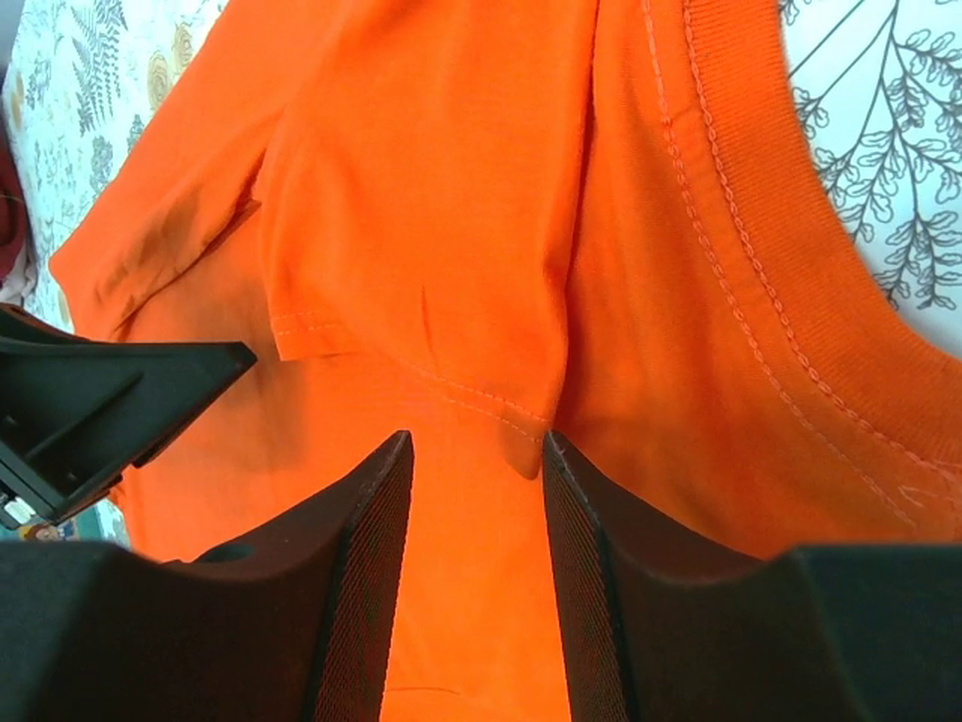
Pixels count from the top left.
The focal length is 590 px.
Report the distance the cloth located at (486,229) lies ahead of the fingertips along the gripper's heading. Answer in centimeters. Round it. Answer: 6
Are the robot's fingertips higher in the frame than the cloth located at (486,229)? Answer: no
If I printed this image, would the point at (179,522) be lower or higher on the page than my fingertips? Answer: lower
